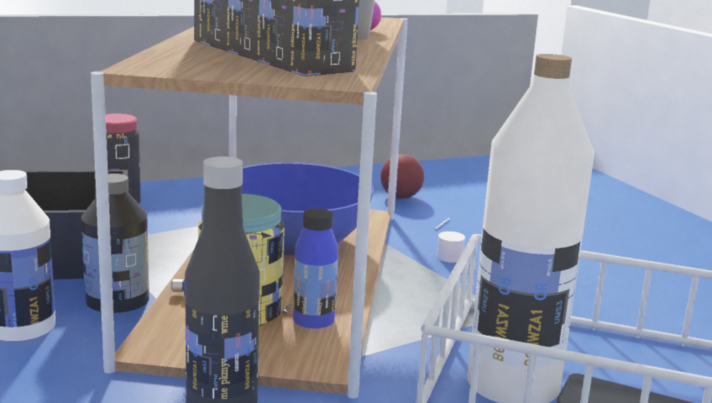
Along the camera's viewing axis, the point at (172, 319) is 0.92 meters out.
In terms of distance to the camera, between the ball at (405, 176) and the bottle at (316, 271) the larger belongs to the ball.
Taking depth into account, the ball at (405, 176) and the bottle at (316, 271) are 0.45 meters apart.
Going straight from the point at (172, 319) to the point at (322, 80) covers 0.31 meters.
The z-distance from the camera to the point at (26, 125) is 1.39 meters.
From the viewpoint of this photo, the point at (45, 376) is 0.82 meters away.
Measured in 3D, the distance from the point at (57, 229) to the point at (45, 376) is 0.23 meters.
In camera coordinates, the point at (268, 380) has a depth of 0.82 meters.
